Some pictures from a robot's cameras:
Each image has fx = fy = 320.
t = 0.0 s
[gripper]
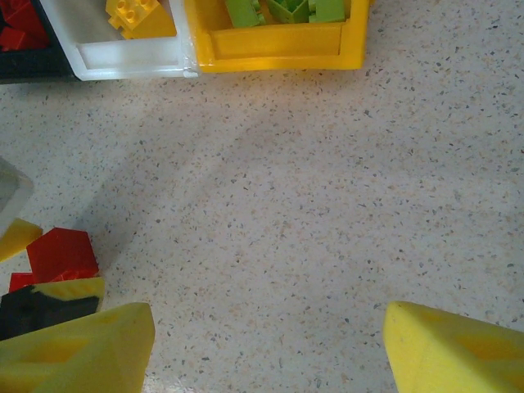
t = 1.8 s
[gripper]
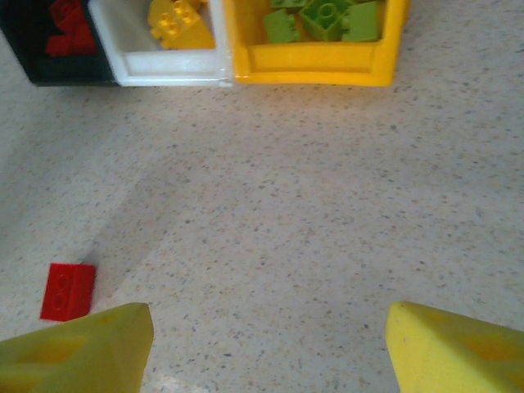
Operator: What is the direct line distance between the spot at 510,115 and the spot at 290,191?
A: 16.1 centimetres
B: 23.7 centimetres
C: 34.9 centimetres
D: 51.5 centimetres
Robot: A
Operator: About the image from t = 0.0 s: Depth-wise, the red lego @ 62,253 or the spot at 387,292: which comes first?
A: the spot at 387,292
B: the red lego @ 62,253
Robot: A
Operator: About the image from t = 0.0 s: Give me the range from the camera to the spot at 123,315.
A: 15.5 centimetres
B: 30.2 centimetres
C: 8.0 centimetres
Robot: C
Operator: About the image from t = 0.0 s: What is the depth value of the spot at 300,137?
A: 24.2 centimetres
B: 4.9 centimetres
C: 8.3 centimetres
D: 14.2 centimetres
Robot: A
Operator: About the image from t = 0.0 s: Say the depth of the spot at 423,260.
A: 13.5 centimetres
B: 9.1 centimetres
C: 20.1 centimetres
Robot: C
